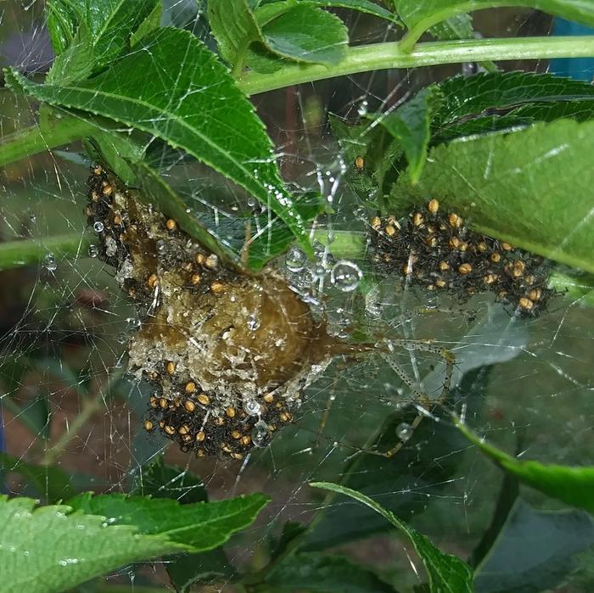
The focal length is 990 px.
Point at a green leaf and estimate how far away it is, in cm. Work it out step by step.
Position in the image: (184, 112)
Endpoints: (6, 71), (304, 224)
Span in pixels = sqrt((304 - 6)^2 + (224 - 71)^2) = 335 px
Actual span: about 3.8 cm
Distance = focal length * actual span / span in pixels = 990 * 3.8 / 335 = 11.2 cm
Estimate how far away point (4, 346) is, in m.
0.163
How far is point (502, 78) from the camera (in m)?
0.123
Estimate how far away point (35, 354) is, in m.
0.160
